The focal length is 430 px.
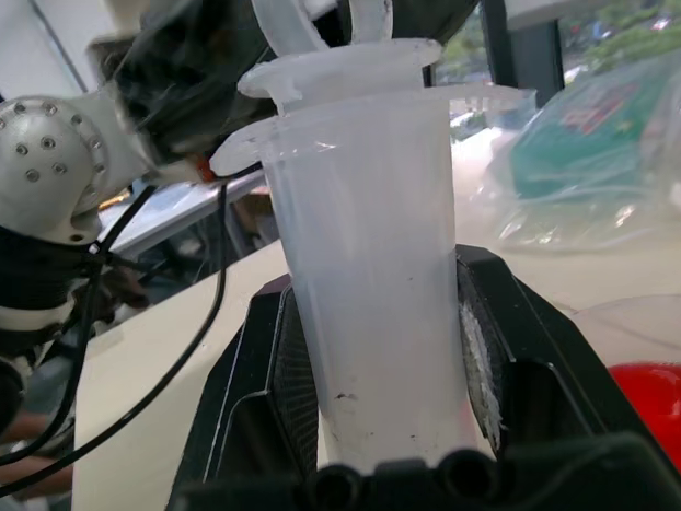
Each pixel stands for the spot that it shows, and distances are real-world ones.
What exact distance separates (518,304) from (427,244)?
0.70 inches

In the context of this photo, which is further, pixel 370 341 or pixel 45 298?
pixel 45 298

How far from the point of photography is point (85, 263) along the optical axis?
9.00 inches

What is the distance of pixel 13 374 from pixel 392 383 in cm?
24.6

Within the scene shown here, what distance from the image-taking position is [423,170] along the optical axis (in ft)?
0.24

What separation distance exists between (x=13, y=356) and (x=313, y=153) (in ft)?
0.81

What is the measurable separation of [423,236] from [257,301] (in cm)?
3.2

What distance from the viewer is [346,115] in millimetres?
67

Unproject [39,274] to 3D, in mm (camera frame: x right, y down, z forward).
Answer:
(-151, 9, 213)

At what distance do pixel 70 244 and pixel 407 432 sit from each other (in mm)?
202

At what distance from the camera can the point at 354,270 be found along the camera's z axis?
75 millimetres

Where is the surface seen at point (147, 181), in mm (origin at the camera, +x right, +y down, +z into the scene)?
(-98, -38, 217)

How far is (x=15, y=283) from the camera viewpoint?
0.21 metres

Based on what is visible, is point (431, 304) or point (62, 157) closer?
point (431, 304)

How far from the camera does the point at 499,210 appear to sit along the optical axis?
0.45m

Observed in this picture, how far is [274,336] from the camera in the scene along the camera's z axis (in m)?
0.07

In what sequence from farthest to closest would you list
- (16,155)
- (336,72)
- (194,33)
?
(16,155) > (194,33) > (336,72)

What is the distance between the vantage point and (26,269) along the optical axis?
208 millimetres

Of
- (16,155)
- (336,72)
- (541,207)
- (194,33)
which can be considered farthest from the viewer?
(541,207)

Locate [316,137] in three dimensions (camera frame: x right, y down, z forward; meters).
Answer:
(-0.004, -0.019, 0.069)

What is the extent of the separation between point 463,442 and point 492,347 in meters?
0.03

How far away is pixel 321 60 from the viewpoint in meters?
0.07

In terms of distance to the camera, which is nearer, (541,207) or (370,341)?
(370,341)
